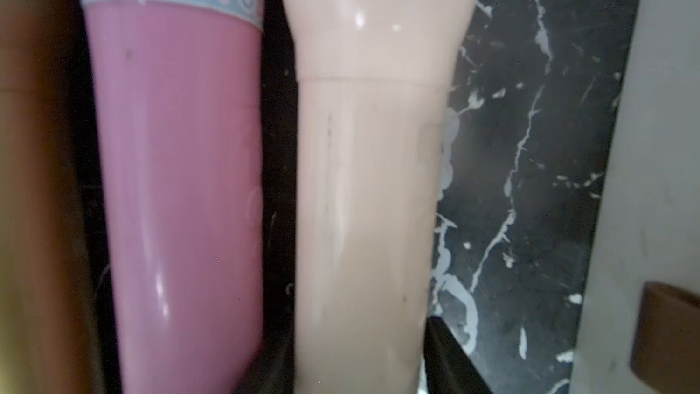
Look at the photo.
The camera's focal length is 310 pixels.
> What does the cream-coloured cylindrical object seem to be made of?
It seems to be made of smooth, hard plastic.
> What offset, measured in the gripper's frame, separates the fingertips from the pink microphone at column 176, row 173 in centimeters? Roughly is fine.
Left 4 centimeters, up 5 centimeters, back 0 centimeters
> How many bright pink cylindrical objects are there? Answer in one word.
One
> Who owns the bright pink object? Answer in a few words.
Can't tell from the photo.
